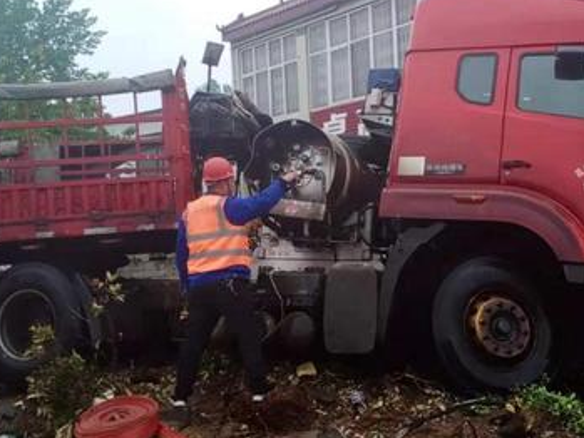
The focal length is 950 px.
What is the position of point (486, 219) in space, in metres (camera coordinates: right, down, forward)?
(1.26, 0.01, 6.15)

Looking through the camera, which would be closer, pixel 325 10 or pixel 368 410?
pixel 368 410

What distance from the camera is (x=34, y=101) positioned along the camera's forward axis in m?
7.63

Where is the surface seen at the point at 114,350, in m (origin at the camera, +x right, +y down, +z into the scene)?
(-1.37, 1.02, 7.49)

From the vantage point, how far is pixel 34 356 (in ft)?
24.0

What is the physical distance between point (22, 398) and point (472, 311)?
3354 millimetres

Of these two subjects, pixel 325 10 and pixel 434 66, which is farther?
pixel 325 10

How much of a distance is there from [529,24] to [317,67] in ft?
36.5

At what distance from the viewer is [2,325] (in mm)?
7647

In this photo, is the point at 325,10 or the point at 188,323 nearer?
the point at 188,323

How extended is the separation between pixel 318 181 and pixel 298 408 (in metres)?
1.81

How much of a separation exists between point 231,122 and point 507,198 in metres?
2.52

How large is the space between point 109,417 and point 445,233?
2563 millimetres

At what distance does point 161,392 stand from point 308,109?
1100 centimetres

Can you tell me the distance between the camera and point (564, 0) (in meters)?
6.25

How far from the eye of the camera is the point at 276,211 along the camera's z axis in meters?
7.07

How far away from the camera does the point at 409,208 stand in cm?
645

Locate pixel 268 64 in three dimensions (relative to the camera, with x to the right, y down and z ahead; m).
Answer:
(-0.45, -2.99, 18.48)

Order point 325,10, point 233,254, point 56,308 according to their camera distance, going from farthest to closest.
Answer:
point 325,10
point 56,308
point 233,254

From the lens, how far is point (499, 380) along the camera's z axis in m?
6.10

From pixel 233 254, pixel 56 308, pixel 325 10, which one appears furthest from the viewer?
pixel 325 10

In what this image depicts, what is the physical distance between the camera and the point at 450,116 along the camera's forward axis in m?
6.40

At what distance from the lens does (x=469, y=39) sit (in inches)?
254
